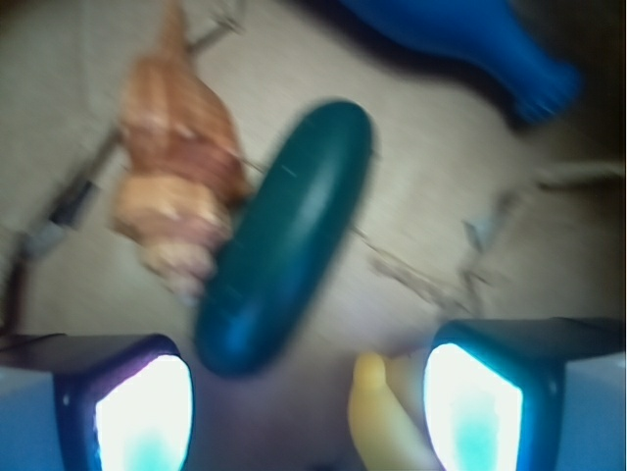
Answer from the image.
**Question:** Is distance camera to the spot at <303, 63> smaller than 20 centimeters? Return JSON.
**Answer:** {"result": true}

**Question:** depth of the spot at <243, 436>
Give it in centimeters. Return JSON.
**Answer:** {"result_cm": 8.2}

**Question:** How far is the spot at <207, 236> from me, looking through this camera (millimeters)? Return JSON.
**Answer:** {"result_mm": 65}

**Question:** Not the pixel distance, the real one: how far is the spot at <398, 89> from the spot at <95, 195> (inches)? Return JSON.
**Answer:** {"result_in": 3.5}

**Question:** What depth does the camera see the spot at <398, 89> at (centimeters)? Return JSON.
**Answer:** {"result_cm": 9.2}

